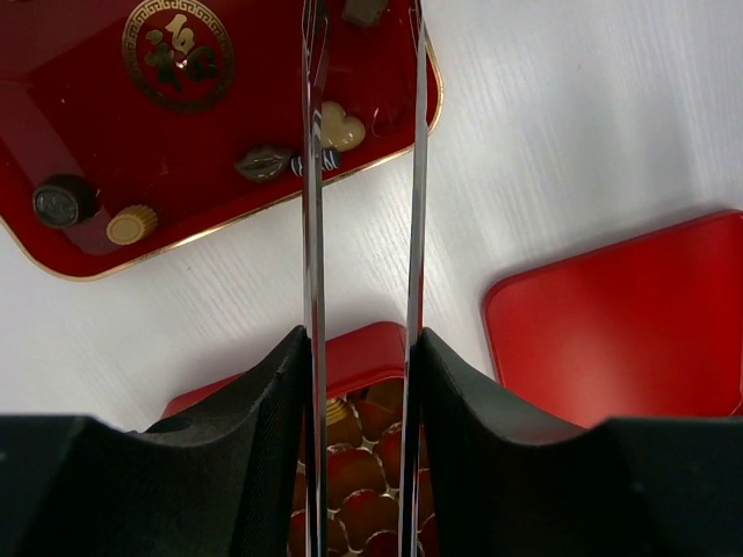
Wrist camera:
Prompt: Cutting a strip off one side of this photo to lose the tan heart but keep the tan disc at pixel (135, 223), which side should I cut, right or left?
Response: right

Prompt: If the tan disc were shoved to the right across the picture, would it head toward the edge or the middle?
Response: the middle

